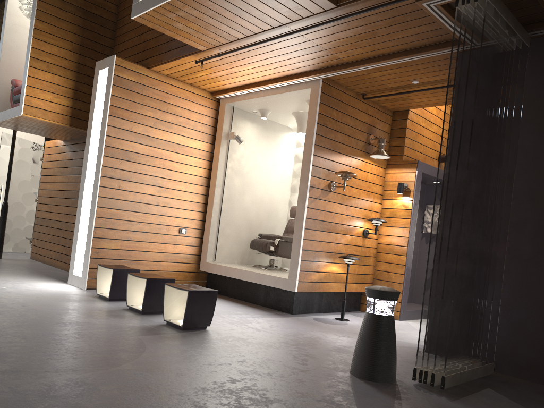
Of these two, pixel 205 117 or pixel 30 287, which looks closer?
pixel 30 287

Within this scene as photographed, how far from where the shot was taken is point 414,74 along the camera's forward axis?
218 inches

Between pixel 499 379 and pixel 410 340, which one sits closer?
pixel 499 379

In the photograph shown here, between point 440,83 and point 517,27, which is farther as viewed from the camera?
point 440,83

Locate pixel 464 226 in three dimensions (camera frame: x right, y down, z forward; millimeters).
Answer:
(1408, -11, 3449)

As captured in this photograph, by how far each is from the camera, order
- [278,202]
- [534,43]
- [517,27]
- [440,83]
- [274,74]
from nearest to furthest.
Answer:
[517,27] → [534,43] → [440,83] → [274,74] → [278,202]

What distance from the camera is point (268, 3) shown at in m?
4.27

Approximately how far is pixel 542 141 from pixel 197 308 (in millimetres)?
3469

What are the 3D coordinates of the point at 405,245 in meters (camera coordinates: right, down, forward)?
(1.91, 0.26, 6.76)

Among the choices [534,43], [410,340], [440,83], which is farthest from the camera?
[440,83]

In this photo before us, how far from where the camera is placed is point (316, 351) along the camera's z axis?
422 cm

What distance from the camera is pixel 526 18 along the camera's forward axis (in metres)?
3.99

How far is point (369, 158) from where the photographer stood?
22.3ft

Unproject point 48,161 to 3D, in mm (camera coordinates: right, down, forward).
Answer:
(-4240, -1245, 8909)

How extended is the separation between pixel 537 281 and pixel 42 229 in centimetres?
802

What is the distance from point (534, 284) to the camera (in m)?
4.11

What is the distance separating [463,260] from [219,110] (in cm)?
490

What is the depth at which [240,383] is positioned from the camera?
3059 millimetres

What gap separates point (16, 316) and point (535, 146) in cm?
486

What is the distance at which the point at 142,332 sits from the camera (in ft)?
13.6

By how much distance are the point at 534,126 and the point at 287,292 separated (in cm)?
341

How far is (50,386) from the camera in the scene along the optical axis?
8.57 ft

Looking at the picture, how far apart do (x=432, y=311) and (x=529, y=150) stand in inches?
74.2
